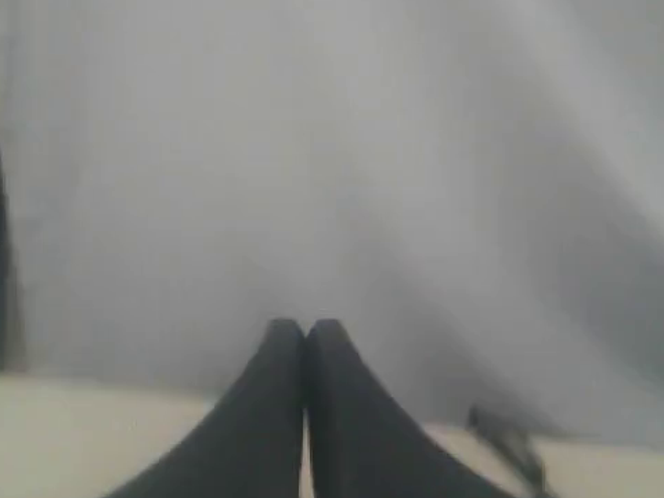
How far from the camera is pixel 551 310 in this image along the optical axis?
41.63 inches

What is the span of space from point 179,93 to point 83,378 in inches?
18.39

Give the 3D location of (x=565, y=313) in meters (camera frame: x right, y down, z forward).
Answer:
(0.353, 0.096, 1.061)

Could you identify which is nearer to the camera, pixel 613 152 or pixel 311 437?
pixel 311 437

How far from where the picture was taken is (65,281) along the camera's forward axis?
99.3 cm

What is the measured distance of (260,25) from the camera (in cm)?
86.6

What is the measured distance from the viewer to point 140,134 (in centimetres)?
91.3

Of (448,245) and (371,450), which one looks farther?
(448,245)

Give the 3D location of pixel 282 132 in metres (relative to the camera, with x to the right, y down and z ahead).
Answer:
(-0.067, -0.160, 0.922)

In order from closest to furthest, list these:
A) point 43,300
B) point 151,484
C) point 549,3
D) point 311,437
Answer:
1. point 151,484
2. point 311,437
3. point 549,3
4. point 43,300

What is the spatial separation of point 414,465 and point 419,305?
0.975 meters

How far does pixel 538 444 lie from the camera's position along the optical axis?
2.491 feet

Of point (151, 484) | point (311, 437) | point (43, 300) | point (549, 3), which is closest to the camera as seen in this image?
point (151, 484)

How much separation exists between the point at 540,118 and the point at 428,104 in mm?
156

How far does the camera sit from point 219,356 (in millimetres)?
1040

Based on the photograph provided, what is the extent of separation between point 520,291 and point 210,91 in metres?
0.542

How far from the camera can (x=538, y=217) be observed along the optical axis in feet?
3.272

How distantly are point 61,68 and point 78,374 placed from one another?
45.3 cm

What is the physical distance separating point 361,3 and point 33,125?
1.538 feet

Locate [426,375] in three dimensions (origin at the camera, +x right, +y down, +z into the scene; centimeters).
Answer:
(14.7, 19.5, 108.2)

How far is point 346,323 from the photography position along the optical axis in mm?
1040

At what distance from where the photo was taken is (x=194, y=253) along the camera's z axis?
3.223 feet

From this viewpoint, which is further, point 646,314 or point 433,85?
point 646,314
